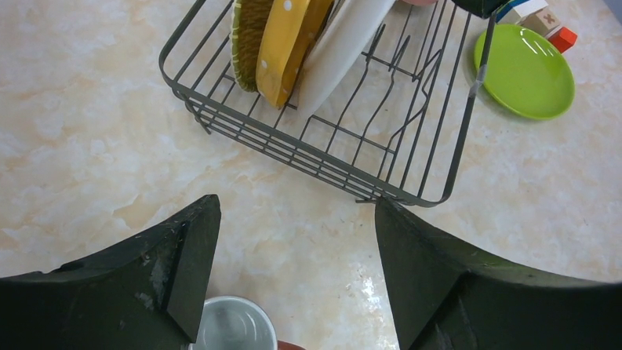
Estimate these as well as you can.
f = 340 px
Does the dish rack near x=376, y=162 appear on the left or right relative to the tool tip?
Right.

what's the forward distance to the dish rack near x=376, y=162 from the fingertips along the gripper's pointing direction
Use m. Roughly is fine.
About 0.17 metres.

